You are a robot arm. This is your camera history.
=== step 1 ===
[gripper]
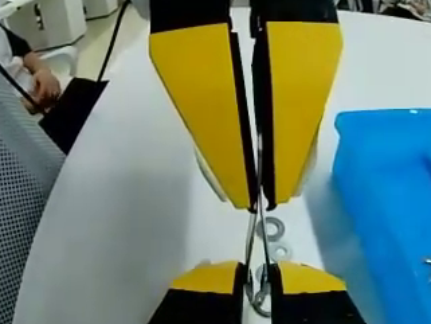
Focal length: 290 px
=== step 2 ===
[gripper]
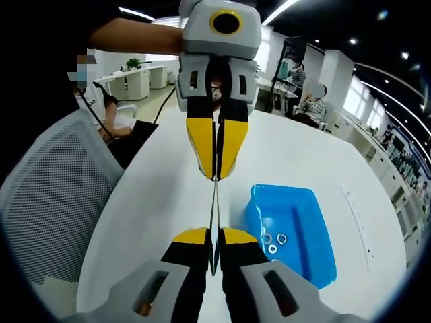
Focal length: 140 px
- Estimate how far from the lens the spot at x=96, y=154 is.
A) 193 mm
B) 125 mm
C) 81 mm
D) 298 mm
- A
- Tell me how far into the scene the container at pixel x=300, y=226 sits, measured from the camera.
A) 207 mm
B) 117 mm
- A
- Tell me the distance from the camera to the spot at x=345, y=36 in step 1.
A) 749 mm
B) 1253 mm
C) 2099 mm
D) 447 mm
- D
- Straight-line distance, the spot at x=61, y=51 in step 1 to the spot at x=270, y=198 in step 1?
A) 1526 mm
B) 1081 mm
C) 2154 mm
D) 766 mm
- B
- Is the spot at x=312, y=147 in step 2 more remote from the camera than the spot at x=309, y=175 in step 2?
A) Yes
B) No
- A
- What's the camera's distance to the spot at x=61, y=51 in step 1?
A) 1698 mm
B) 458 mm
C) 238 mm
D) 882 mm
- D
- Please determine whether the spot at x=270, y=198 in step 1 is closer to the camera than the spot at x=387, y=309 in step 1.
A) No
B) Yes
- B
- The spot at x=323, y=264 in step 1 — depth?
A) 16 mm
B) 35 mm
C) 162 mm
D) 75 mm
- C
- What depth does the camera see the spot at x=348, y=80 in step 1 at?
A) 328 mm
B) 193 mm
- A
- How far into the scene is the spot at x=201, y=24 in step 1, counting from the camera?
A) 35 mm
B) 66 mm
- B
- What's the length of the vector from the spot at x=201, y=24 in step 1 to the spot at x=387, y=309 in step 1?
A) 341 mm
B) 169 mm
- B
